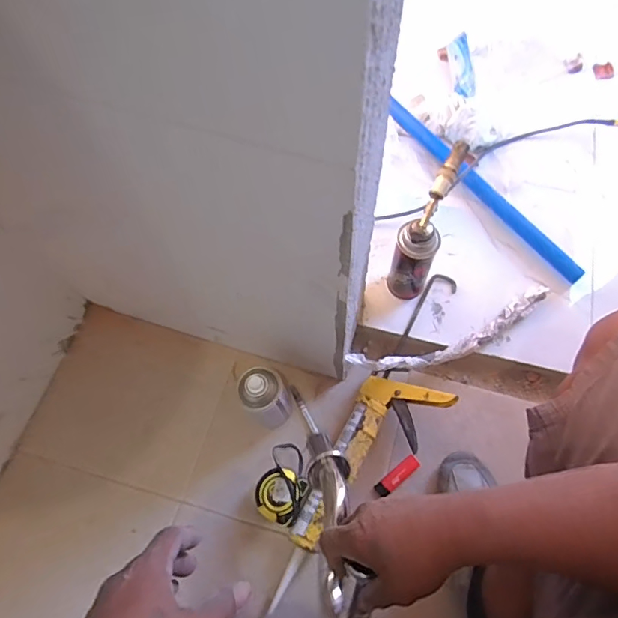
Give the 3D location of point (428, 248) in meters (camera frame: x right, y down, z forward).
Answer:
(0.182, -0.092, 0.690)

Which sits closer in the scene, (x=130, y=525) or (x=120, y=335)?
(x=130, y=525)

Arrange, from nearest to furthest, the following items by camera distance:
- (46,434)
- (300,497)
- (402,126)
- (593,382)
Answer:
(593,382) → (300,497) → (46,434) → (402,126)

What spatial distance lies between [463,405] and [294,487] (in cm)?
31.2

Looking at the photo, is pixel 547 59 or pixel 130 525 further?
pixel 547 59

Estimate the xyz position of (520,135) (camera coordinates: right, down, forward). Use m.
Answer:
(0.450, -0.367, 0.942)

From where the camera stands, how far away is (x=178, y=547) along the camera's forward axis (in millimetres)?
376

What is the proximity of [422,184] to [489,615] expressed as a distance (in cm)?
69.2

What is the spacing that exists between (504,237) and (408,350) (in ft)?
0.942

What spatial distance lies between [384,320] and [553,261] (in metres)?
0.334

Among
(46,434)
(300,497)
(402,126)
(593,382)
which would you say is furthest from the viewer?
(402,126)

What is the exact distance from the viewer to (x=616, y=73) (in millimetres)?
1018

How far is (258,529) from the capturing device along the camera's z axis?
75.8cm

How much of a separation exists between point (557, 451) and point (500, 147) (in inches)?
27.10

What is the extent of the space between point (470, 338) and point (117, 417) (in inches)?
24.02

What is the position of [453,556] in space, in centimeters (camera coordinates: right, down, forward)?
(11.6, 19.6, 37.4)

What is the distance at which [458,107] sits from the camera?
3.074 feet

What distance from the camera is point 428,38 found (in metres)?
1.040

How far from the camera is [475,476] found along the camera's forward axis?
28.17 inches

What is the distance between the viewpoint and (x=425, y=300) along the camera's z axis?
0.829m

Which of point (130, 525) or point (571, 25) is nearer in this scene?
point (130, 525)

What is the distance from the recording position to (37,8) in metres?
0.530

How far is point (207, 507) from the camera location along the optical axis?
768 millimetres
